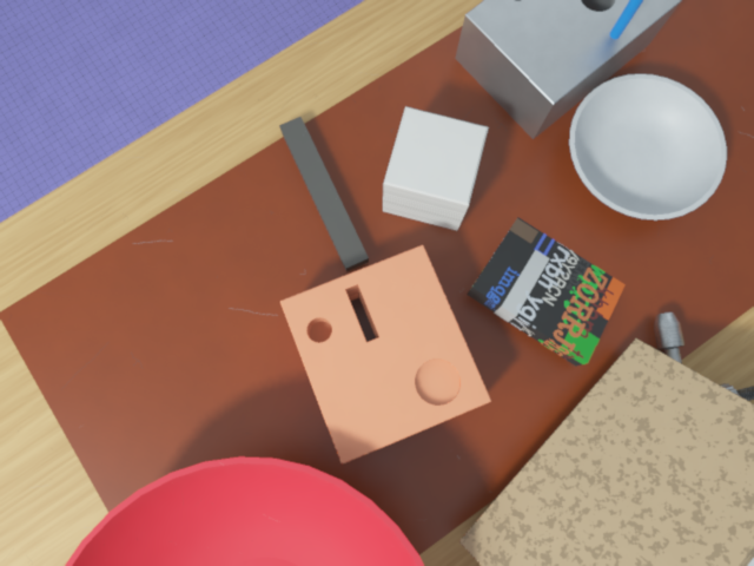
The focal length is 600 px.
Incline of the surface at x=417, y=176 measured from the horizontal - 0 degrees
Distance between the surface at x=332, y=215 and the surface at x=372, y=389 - 4.6 inches
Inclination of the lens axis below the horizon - 78 degrees
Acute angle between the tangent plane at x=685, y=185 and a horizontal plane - 45 degrees
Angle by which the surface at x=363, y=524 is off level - 55 degrees
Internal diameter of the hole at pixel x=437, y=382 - 1.0 inches
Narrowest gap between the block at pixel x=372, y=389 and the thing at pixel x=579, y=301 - 0.8 inches
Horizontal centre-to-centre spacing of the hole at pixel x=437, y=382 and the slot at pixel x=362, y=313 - 2.2 inches
